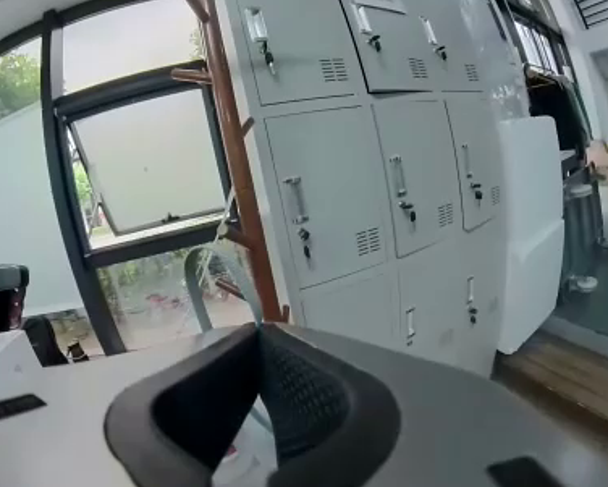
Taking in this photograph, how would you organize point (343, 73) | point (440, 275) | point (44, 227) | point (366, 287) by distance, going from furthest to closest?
1. point (44, 227)
2. point (440, 275)
3. point (366, 287)
4. point (343, 73)

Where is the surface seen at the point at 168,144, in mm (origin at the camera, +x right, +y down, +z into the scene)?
(-777, -564, 1199)

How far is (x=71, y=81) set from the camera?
2.797 ft

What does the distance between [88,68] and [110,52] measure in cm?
17.6

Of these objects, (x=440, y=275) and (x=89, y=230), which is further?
(x=89, y=230)

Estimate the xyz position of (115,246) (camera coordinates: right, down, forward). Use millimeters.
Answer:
(-1005, 50, 1089)

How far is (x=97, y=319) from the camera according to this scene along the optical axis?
1.064 m

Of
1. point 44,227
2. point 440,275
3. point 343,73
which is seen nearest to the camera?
point 343,73

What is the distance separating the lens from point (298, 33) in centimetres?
49.8

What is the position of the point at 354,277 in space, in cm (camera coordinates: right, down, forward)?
(13.8, 9.3, 67.9)

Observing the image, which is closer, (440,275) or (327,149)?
(327,149)

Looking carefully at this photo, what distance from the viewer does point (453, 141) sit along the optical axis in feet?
2.354

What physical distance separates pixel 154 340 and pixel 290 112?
156.8 centimetres

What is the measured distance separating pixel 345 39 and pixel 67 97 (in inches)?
56.35

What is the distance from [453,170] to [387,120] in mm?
295

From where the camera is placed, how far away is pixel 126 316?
1.283 metres

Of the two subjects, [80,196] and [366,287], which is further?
[80,196]

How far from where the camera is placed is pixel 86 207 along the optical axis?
1.081m

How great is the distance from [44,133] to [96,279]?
87.6 cm

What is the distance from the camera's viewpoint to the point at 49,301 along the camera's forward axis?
0.978 meters

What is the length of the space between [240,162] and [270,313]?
0.851 feet

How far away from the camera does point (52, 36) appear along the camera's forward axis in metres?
0.641

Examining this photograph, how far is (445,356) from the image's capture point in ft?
2.986
